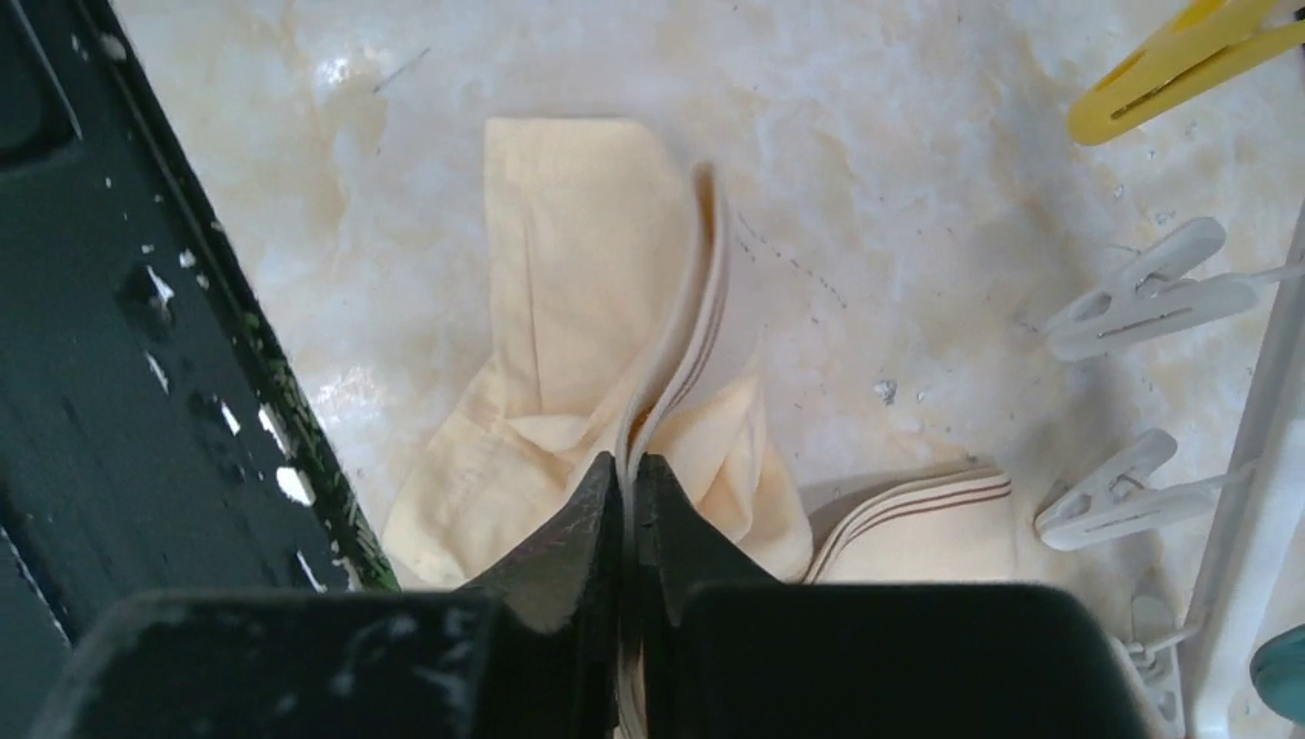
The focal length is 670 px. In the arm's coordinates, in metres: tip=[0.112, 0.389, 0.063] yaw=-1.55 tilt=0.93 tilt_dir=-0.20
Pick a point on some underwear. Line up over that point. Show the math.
Underwear: at (585, 262)
Going straight down, the gripper lands at: (588, 448)
Offset right in the picture ≈ -0.002 m
Offset up in the picture ≈ 0.055 m
Picture right, in the arm's axes = (cos(yaw), sin(yaw)) = (cos(-1.55), sin(-1.55)) = (0.021, -1.000)
Picture up, in the arm's axes = (-sin(yaw), cos(yaw)) = (1.000, 0.021)
Move = offset right × picture right + offset up × picture up = -0.002 × (0.021, -1.000) + 0.055 × (1.000, 0.021) = (0.055, 0.003) m
Target = tip + move = (0.112, 0.389) + (0.055, 0.003) = (0.167, 0.392) m
Length of the move = √(0.055² + 0.003²) = 0.055 m
Lined up already (within 0.02 m)? 0.055 ≥ 0.02, so no
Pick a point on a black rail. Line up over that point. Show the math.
Black rail: at (123, 387)
Going straight down, the gripper lands at: (588, 448)
Offset right in the picture ≈ -0.118 m
Offset up in the picture ≈ 0.017 m
Picture right, in the arm's axes = (cos(yaw), sin(yaw)) = (cos(-1.55), sin(-1.55)) = (0.021, -1.000)
Picture up, in the arm's axes = (-sin(yaw), cos(yaw)) = (1.000, 0.021)
Move = offset right × picture right + offset up × picture up = -0.118 × (0.021, -1.000) + 0.017 × (1.000, 0.021) = (0.015, 0.118) m
Target = tip + move = (0.112, 0.389) + (0.015, 0.118) = (0.127, 0.507) m
Length of the move = √(0.015² + 0.118²) = 0.119 m
Lined up already (within 0.02 m)? 0.119 ≥ 0.02, so no
